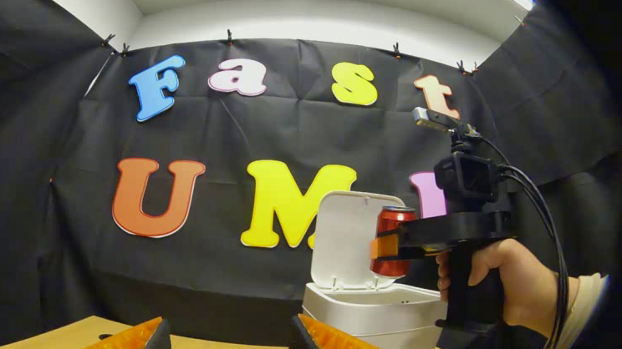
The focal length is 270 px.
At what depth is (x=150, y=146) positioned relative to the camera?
74.6 centimetres

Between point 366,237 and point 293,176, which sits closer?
point 366,237

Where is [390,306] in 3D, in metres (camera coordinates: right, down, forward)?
(0.097, 0.155, 0.252)

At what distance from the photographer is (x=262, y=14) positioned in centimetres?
120.3

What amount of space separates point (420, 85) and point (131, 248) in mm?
1199

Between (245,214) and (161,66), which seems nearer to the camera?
(245,214)

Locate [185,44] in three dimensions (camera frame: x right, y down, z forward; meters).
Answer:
(-0.486, -0.674, 0.949)

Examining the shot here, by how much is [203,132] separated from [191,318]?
64.7 centimetres

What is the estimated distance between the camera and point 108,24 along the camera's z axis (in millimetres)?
942

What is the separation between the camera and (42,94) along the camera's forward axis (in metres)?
0.509

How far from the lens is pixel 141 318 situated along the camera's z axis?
0.525 metres

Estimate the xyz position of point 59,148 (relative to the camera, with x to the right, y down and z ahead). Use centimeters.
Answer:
(-82.0, -14.6, 60.1)

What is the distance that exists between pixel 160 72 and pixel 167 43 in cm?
27.8

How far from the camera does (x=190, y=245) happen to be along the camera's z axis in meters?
0.639

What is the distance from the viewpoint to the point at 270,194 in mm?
754

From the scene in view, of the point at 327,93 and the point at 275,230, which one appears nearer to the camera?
the point at 275,230

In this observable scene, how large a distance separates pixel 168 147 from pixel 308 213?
19.52 inches

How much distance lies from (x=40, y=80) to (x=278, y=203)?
0.951 meters

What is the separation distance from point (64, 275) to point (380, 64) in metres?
1.447

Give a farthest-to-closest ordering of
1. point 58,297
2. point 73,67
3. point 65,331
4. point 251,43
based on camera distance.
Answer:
point 251,43 > point 73,67 > point 58,297 > point 65,331

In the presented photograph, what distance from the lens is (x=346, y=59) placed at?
1.015 metres

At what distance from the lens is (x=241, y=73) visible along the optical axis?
922mm

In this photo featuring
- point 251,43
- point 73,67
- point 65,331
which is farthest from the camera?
point 251,43
